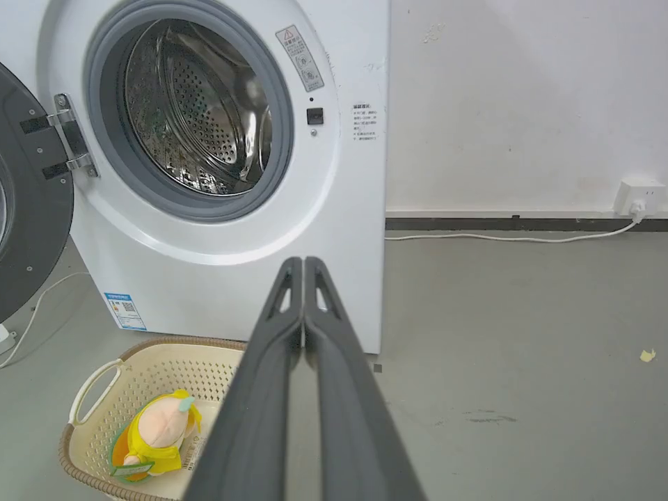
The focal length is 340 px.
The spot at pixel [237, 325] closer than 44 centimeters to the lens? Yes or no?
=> No
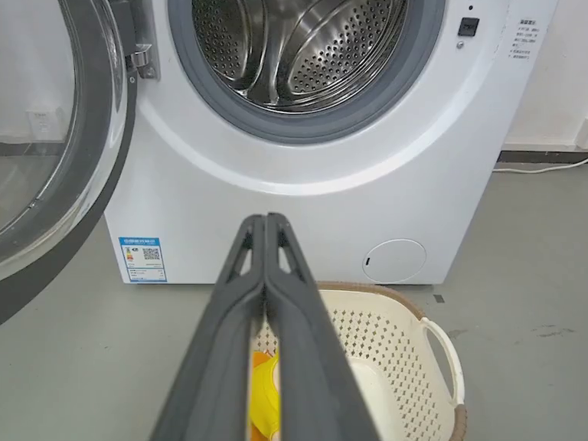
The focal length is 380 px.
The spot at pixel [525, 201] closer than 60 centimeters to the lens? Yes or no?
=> No
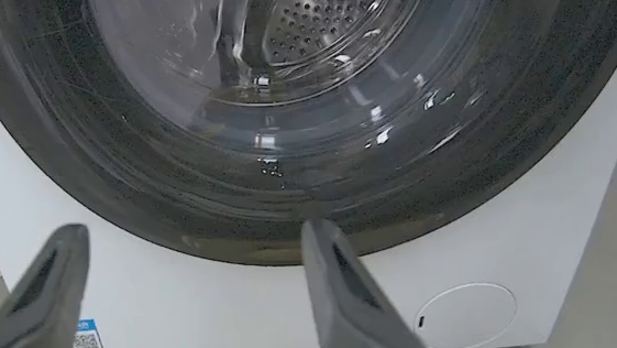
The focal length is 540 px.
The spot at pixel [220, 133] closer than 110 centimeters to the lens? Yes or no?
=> Yes
